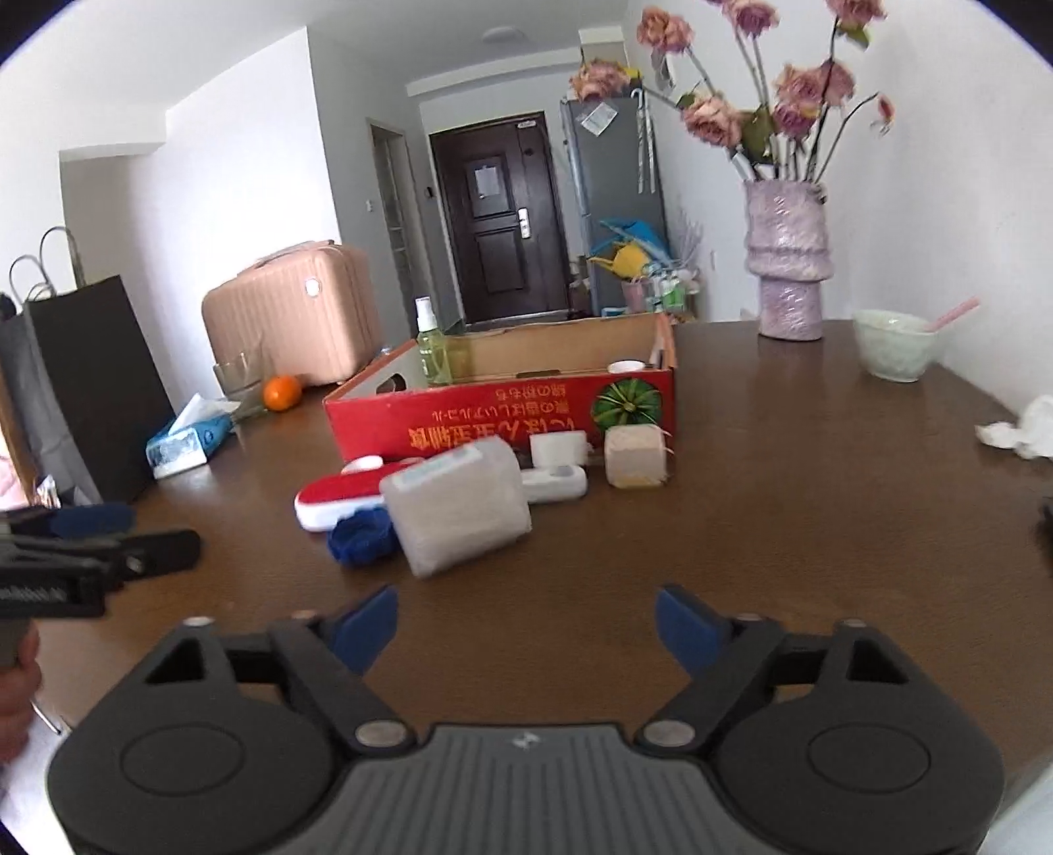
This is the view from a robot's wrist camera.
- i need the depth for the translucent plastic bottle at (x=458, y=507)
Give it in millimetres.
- About 294 mm
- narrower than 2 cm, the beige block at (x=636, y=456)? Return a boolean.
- False
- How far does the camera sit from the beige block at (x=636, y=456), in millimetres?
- About 349 mm
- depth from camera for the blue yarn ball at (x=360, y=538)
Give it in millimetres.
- About 332 mm
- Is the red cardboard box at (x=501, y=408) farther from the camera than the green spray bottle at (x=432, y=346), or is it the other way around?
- The green spray bottle
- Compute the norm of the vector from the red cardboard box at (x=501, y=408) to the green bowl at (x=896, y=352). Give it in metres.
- About 0.453 m
